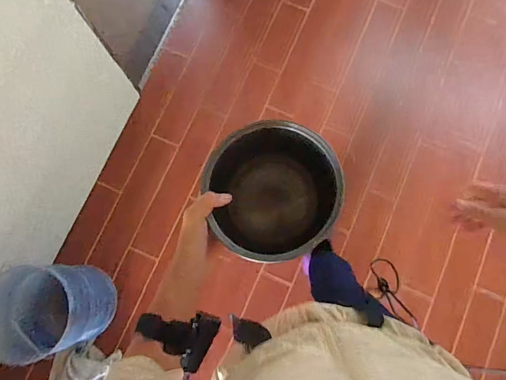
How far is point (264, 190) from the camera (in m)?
0.47
